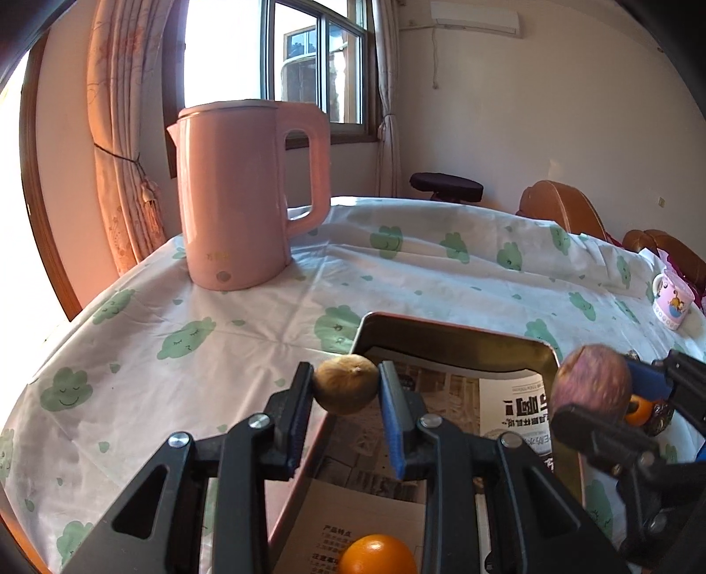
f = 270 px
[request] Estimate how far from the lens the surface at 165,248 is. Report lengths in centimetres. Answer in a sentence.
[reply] The depth of the surface at 165,248 is 35.1 centimetres.
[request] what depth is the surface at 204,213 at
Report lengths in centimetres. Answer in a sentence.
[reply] In camera coordinates, the surface at 204,213 has a depth of 25.2 centimetres.
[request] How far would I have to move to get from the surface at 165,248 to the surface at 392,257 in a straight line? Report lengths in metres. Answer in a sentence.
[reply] A straight line from the surface at 165,248 to the surface at 392,257 would be 0.345 metres long.
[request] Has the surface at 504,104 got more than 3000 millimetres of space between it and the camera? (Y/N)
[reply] N
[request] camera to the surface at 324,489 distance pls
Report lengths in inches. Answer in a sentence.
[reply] Looking through the camera, the surface at 324,489 is about 5.0 inches away.
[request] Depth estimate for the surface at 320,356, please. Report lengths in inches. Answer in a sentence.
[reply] The camera sees the surface at 320,356 at a depth of 8.5 inches.
